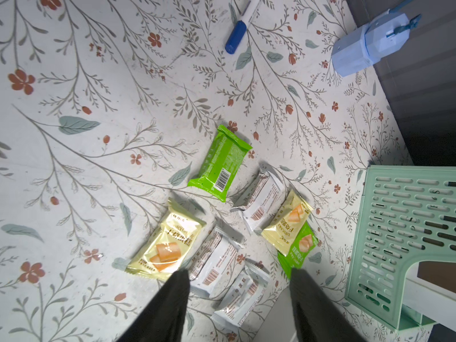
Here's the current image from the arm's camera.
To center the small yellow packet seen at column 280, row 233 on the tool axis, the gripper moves 64 millimetres to the right and 117 millimetres down.
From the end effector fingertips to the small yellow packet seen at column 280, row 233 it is 202 millimetres.
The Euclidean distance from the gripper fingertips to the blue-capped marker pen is 270 millimetres.
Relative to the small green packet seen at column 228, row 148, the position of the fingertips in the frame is lower.
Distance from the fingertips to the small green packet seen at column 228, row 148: 171 millimetres.
